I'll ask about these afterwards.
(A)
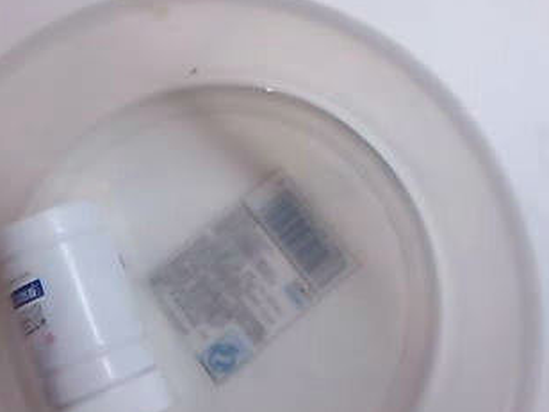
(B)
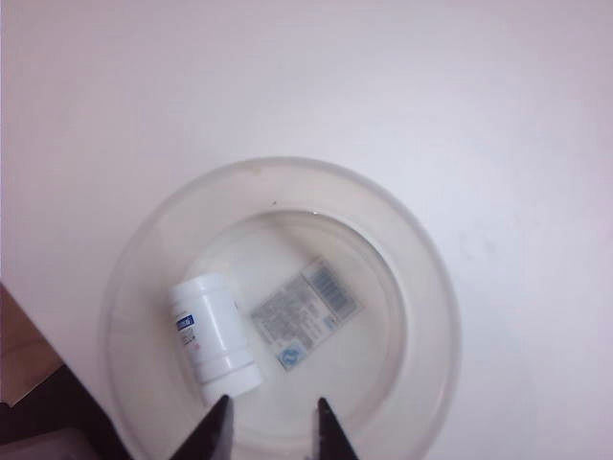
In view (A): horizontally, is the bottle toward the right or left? Left
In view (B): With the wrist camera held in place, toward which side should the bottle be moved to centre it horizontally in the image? Right
